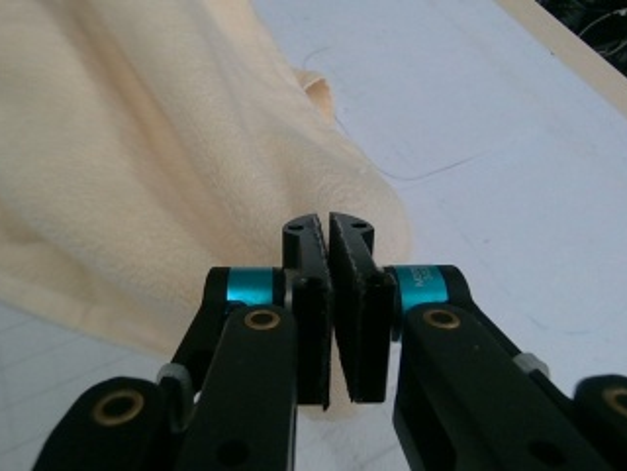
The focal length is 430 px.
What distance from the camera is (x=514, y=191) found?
1.032 feet

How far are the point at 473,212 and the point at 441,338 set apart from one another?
249 millimetres

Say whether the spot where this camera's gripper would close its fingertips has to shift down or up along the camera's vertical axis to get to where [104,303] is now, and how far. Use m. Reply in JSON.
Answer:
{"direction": "down", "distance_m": 0.030}

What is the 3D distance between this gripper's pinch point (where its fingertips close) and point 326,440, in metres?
0.137

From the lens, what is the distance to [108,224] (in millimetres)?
177

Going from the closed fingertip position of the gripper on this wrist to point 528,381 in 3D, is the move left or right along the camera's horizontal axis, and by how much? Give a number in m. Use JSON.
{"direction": "right", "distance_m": 0.029}

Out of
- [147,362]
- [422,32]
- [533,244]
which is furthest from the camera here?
[422,32]

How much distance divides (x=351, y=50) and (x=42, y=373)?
0.327 meters

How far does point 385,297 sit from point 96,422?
5.2 centimetres

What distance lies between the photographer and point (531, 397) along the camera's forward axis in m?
0.056

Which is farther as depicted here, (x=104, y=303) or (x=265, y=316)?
(x=104, y=303)

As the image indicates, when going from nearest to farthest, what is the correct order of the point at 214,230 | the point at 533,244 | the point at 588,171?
the point at 214,230 < the point at 533,244 < the point at 588,171

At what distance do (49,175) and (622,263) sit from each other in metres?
0.346

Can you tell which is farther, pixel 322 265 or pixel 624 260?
pixel 624 260

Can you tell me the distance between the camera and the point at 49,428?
0.192 meters

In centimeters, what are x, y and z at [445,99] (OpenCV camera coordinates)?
(10.6, -11.0, 35.3)

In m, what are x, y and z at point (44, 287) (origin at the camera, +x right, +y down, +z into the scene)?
(-0.147, 0.028, 0.220)

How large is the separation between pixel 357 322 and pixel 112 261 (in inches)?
5.21

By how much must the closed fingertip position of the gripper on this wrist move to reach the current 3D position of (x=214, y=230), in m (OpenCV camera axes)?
(-0.043, -0.009, 0.071)

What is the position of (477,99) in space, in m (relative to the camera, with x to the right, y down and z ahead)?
(0.133, -0.111, 0.359)

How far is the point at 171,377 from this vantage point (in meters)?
0.064

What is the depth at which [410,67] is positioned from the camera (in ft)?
1.201

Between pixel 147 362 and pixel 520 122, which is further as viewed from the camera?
pixel 520 122

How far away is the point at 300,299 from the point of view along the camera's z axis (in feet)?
0.267

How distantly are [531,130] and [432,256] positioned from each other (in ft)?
0.511

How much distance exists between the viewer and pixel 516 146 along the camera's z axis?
0.338 m

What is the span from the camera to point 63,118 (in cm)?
18.6
